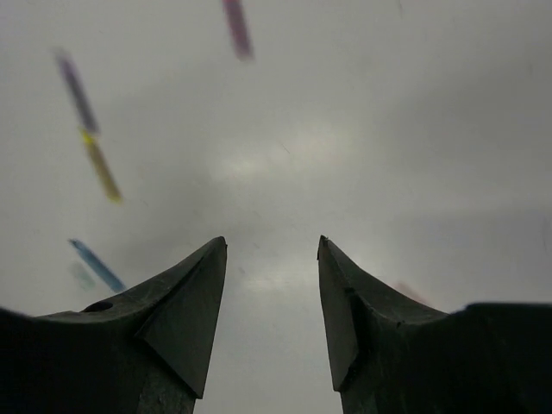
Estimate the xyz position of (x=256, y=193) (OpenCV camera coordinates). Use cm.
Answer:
(-2.5, -1.1, 32.1)

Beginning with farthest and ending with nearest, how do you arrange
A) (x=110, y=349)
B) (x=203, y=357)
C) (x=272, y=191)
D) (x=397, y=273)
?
(x=272, y=191) > (x=397, y=273) > (x=203, y=357) > (x=110, y=349)

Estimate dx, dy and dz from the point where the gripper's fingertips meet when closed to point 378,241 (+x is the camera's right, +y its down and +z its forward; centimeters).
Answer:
(8.4, 1.2, 13.1)

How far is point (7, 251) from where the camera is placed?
52.1cm

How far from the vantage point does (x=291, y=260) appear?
1.037 feet

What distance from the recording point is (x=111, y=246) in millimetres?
418

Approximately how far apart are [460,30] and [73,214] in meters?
0.468

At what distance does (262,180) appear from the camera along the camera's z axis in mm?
317

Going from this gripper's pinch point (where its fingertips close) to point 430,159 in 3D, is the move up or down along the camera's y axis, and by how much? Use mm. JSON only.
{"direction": "up", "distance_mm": 52}

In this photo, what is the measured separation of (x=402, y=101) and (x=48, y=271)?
1.683 ft

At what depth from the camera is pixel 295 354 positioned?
1.077 ft

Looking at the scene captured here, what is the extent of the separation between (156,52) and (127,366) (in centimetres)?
35.8

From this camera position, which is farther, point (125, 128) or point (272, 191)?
point (125, 128)

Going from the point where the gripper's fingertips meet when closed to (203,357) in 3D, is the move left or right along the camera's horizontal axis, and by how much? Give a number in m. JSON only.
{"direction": "left", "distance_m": 0.021}

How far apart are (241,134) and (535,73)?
228 millimetres

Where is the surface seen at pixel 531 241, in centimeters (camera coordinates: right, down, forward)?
(17.4, 2.6, 23.5)

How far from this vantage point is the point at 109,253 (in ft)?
1.384

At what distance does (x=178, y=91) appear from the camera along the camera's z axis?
1.126 ft

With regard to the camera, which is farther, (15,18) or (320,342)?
(15,18)

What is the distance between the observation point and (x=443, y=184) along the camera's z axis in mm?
254

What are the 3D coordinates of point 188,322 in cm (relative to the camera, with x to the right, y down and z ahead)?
(-2.7, 3.3, 9.6)

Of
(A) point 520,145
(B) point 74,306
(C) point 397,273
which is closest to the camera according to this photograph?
(A) point 520,145

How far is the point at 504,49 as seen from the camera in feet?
0.744

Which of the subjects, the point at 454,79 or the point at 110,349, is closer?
the point at 110,349

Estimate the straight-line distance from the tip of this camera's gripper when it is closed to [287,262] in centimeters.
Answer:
17.3

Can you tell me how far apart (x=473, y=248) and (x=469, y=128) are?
88mm

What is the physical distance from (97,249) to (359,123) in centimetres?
35.8
